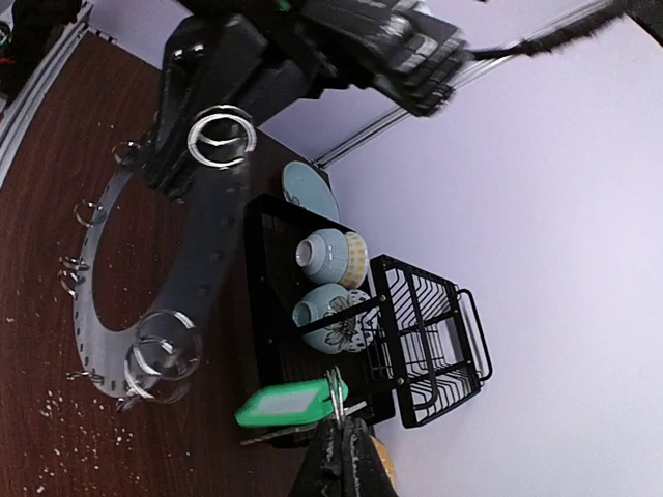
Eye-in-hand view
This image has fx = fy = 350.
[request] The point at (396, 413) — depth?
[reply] About 0.643 metres.
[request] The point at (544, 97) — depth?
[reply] About 0.637 metres.
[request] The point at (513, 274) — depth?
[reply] About 0.598 metres.
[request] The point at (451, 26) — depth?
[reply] About 0.077 metres.
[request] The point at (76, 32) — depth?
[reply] About 0.421 metres.
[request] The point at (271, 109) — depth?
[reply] About 0.142 metres.
